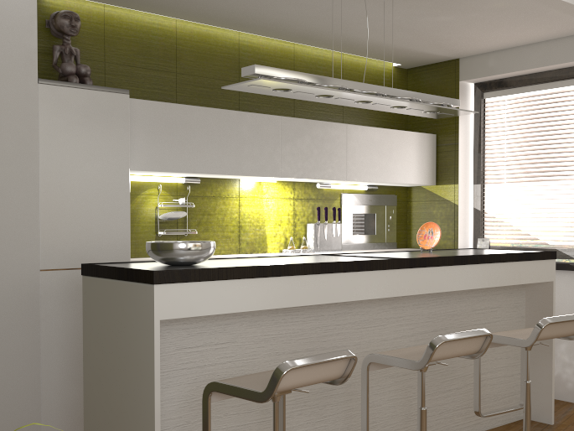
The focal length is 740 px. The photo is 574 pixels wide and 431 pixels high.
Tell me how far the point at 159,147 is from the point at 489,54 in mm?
2872

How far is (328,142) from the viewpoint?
18.1ft

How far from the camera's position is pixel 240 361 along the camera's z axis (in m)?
3.42

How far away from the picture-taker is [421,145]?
244 inches

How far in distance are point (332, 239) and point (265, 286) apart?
258 centimetres

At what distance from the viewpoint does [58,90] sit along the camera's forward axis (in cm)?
407

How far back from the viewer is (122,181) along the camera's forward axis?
4311 mm

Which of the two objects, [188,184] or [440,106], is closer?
[440,106]

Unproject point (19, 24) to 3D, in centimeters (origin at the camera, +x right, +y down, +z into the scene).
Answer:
(-139, -99, 394)

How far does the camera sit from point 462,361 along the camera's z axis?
4.48 metres

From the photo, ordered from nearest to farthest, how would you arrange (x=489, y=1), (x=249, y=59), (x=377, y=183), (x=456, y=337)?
(x=456, y=337) → (x=489, y=1) → (x=249, y=59) → (x=377, y=183)

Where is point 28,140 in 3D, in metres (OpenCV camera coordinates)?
(-1.36, -0.39, 3.96)

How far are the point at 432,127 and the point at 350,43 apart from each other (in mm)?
1186

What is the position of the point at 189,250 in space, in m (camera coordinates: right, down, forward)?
(-0.42, 0.15, 3.23)

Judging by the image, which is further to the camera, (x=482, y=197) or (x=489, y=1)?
(x=482, y=197)

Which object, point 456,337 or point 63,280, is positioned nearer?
point 456,337

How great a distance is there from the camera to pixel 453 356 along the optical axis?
3.20 metres

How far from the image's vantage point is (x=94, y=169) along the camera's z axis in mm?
4200

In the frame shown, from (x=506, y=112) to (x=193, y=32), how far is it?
8.54 feet

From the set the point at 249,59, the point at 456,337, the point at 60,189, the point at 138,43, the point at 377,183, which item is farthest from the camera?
the point at 377,183

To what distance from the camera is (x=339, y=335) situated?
151 inches

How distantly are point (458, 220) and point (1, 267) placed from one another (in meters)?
3.71

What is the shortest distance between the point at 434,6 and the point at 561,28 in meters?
1.12
